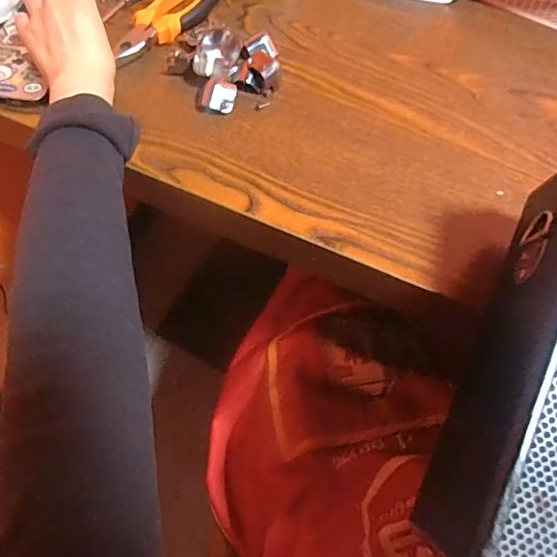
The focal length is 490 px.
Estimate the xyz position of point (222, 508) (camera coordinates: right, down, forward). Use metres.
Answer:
(-0.060, 0.236, 0.516)

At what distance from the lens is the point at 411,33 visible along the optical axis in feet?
1.646

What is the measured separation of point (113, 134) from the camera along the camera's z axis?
32.4 centimetres

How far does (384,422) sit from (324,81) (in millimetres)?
305

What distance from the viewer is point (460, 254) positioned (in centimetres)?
37.4

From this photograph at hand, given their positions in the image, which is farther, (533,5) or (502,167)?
(533,5)

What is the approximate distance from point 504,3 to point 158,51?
36.5 centimetres

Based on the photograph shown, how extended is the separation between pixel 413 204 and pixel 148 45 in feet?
0.895

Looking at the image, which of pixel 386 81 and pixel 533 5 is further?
pixel 533 5

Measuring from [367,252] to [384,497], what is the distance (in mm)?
179

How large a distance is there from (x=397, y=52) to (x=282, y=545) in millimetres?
455

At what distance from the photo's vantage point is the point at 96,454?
21.3cm

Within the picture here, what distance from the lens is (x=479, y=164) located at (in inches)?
16.63

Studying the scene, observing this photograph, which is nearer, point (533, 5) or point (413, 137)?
point (413, 137)

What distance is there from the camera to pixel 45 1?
0.363 m

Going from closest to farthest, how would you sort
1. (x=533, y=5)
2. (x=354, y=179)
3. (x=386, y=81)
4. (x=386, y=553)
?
1. (x=386, y=553)
2. (x=354, y=179)
3. (x=386, y=81)
4. (x=533, y=5)

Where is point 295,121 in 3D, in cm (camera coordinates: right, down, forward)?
(1.2, -13.3, 41.4)

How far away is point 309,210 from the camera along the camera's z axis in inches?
14.59

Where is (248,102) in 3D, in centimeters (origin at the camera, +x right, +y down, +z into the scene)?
(-2.7, -15.1, 41.4)

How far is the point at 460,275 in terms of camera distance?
360 millimetres

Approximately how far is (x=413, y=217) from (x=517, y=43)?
26.6 cm

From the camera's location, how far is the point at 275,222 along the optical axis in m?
0.359

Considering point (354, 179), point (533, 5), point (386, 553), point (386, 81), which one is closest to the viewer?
point (386, 553)
